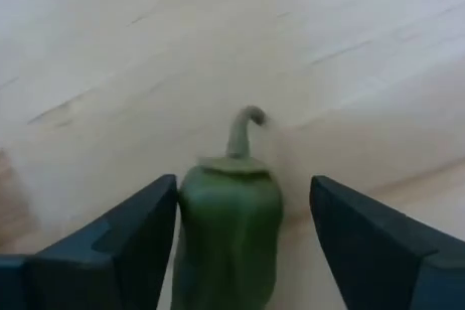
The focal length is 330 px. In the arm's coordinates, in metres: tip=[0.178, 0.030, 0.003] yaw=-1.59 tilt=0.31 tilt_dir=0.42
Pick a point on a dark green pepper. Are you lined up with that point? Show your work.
Dark green pepper: pixel (228, 224)
Where the gripper would land: (245, 188)
Gap right in the image ≈ -0.005 m
Gap up in the image ≈ -0.009 m
Image right, in the arm's axes = (cos(yaw), sin(yaw)) = (cos(-1.59), sin(-1.59)) = (-0.019, -1.000)
Image up, in the arm's axes = (-sin(yaw), cos(yaw)) = (1.000, -0.019)
Move = gap right · image right + gap up · image up = -0.005 · (-0.019, -1.000) + (-0.009) · (1.000, -0.019) = (-0.009, 0.005) m
Target = tip + move = (0.178, 0.030) + (-0.009, 0.005) = (0.169, 0.035) m
Distance to move = √((-0.009)² + 0.005²) = 0.010 m
Lined up (within 0.02 m)? 0.010 < 0.02, so yes
